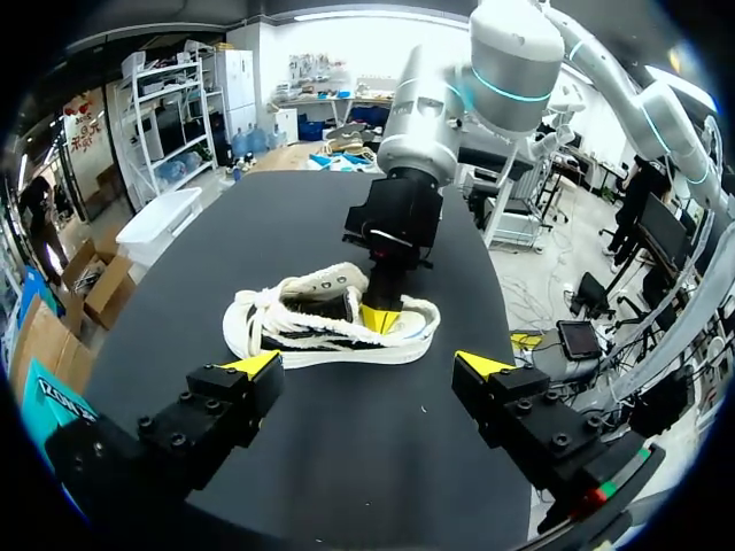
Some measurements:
> Estimate, in the real 3D scene, the distance from the point at (441, 339) to the point at (355, 364).
0.116 m
> What depth would a depth sensor at the camera report for the point at (355, 364)?
0.272 m
> Could you estimate how far the point at (300, 77) is from the camera?
3.383 m
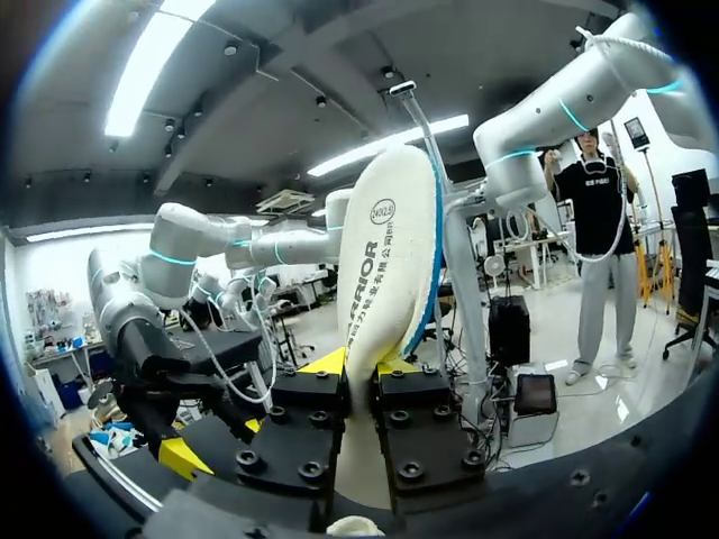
> Estimate, in the real 3D scene, the distance from the point at (469, 148) to the point at (434, 255).
5.315 m
> What depth would a depth sensor at the camera report for the point at (344, 184)?
5.046 m
> Could you estimate how far the point at (469, 148) is from the camera?
4.243 m
